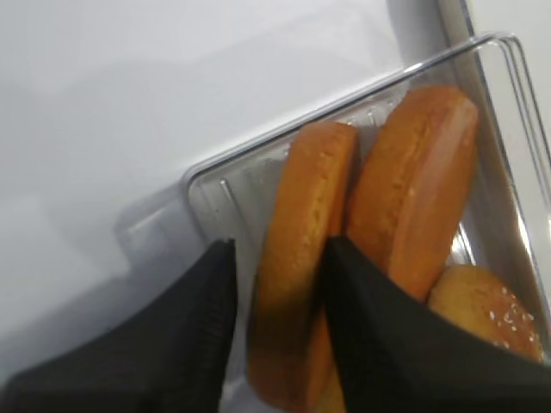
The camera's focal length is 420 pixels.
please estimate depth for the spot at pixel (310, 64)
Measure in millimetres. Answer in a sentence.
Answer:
From the viewpoint of this photo, the spot at pixel (310, 64) is 189 mm away.
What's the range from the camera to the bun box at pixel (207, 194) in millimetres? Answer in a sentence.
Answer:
The distance between the camera and the bun box at pixel (207, 194) comes out to 185 mm.
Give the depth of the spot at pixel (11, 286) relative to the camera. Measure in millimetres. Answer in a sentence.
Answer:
The camera sees the spot at pixel (11, 286) at a depth of 173 mm.
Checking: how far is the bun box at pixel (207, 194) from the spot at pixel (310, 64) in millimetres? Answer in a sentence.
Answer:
The distance separating the bun box at pixel (207, 194) and the spot at pixel (310, 64) is roughly 73 mm.
